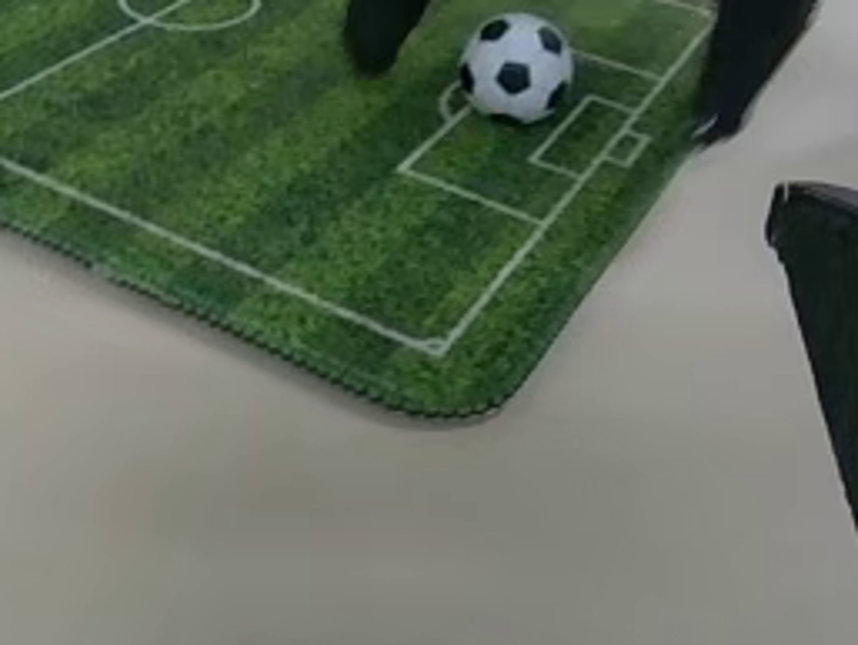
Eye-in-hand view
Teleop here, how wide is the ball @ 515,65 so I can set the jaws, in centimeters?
2.2
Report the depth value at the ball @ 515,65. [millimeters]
264
